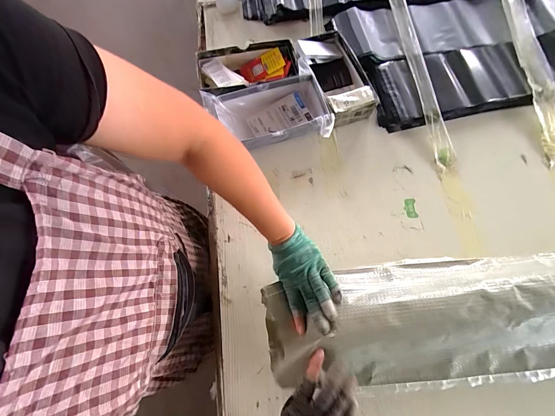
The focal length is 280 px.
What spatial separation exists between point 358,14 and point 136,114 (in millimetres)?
599

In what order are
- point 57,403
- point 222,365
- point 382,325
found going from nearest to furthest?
point 57,403 < point 382,325 < point 222,365

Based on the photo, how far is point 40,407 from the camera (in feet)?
0.661

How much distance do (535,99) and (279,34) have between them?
0.588m

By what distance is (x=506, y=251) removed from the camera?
51.8 cm

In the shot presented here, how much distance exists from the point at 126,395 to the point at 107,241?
141mm

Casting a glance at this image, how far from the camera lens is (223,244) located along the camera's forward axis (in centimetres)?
54.5

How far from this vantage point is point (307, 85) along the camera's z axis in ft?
1.954

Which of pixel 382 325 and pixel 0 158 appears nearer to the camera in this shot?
pixel 0 158

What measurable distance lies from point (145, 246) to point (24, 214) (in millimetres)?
114

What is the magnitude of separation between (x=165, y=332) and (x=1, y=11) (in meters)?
0.292

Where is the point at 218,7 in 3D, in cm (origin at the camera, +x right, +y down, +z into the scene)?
(-15.0, -51.4, 73.0)

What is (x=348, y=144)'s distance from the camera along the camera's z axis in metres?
0.614

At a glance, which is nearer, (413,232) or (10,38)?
(10,38)

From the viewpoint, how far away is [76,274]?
0.750ft

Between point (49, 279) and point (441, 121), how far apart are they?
26.60 inches

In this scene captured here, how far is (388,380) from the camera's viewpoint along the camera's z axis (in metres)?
0.429

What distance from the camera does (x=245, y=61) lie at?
65.3cm

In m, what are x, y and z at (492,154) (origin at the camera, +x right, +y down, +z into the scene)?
(0.442, -0.110, 0.584)

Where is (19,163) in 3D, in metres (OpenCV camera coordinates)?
(-0.164, -0.028, 0.180)

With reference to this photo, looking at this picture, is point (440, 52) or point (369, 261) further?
point (440, 52)

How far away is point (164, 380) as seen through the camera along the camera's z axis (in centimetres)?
47.9

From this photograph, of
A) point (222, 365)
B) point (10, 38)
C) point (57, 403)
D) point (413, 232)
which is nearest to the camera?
point (10, 38)
